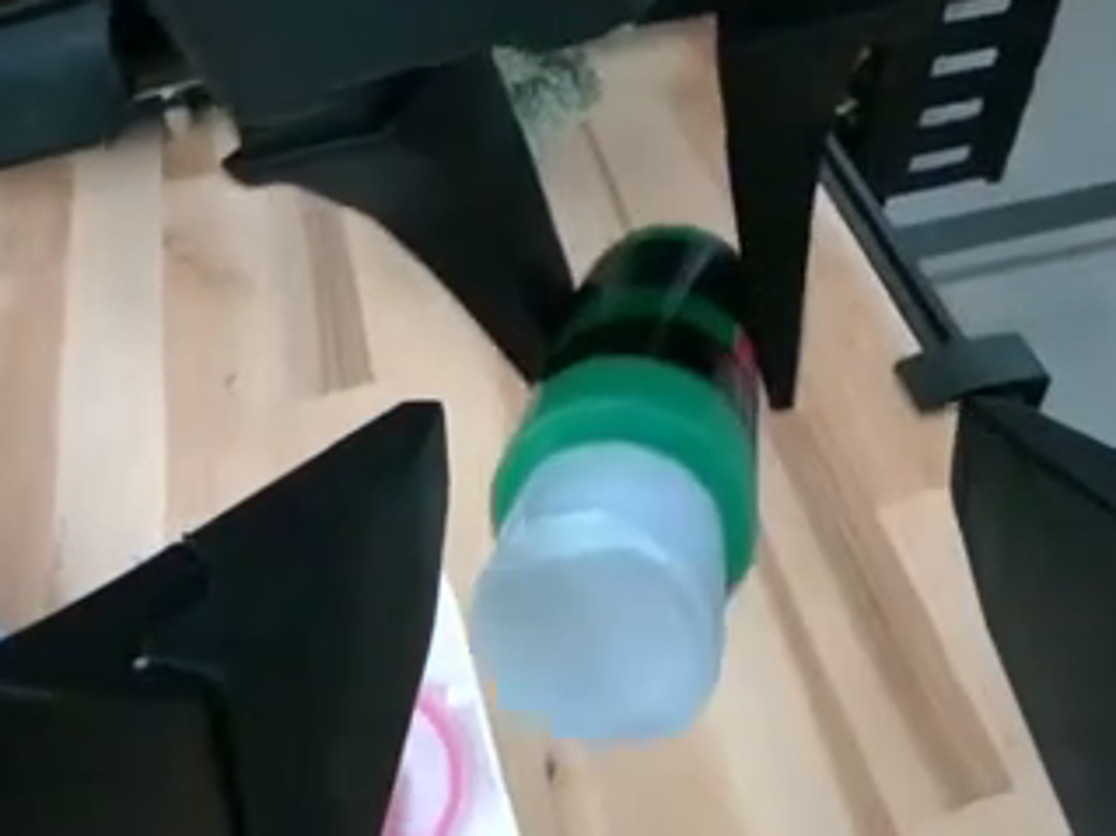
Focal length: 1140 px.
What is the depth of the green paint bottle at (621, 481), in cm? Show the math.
Real size ≈ 3.0 cm
Endpoints: (504, 461), (753, 504)
Size in the image = sqrt((753 - 504)^2 + (504 - 461)^2) = 253 px
Depth = focal length * real size / size in the image = 1140 * 3.0 / 253 = 13.5 cm
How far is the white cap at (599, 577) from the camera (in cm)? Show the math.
Real size ≈ 3.1 cm
Endpoints: (599, 445), (599, 739)
Size in the image = 739 - 445 = 294 px
Depth = focal length * real size / size in the image = 1140 * 3.1 / 294 = 12.0 cm
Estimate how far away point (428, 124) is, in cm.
16.8
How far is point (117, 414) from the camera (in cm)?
47.6
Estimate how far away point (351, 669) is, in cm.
7.7
